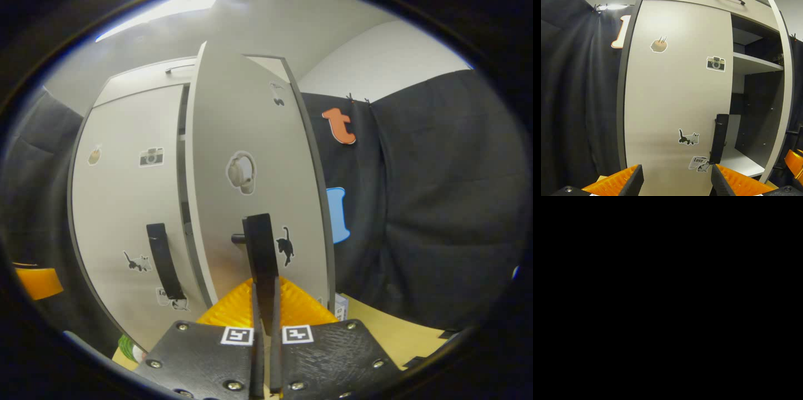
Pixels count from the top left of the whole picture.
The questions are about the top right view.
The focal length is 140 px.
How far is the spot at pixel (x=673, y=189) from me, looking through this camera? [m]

Approximately 0.314 m.

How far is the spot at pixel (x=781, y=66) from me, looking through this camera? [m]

Approximately 0.365 m.

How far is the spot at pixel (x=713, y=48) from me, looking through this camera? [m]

Approximately 0.304 m.

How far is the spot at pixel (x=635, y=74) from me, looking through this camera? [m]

Approximately 0.285 m.

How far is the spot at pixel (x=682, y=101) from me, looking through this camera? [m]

Approximately 0.300 m.

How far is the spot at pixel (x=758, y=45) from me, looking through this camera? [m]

Approximately 0.495 m.

